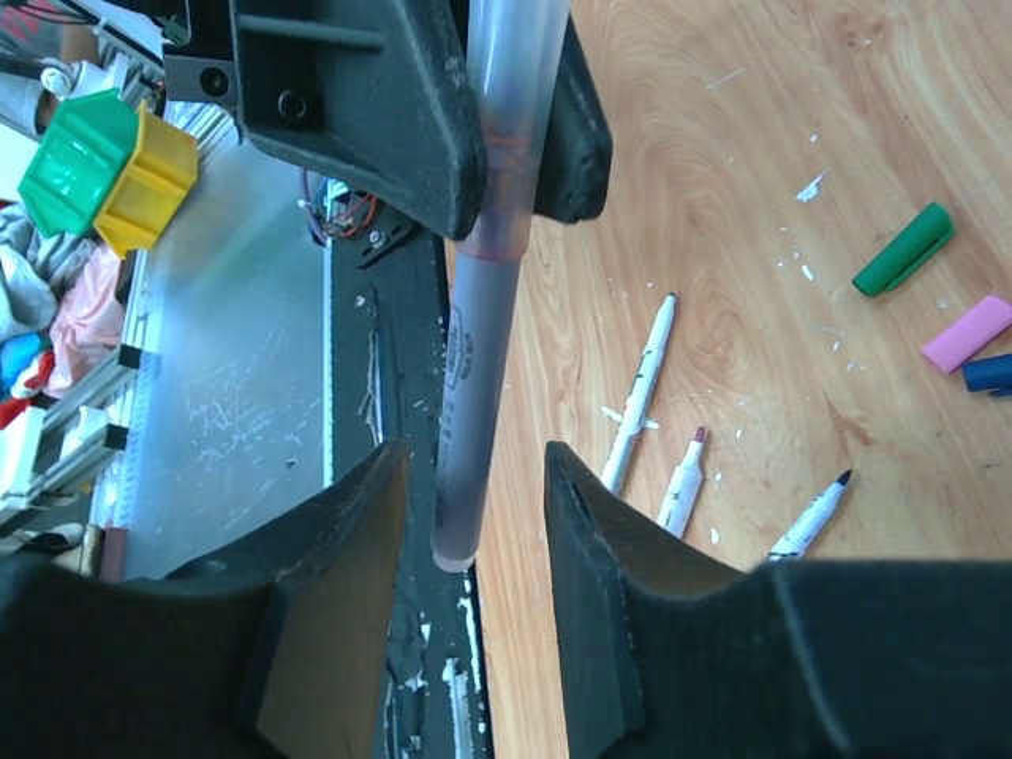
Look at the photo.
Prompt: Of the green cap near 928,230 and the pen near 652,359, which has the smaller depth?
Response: the green cap

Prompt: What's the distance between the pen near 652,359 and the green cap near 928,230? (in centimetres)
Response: 12.5 cm

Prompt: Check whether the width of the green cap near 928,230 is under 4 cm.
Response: yes

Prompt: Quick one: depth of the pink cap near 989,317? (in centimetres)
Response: 21.9 cm

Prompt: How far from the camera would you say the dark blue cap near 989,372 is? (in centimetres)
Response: 21.4 cm

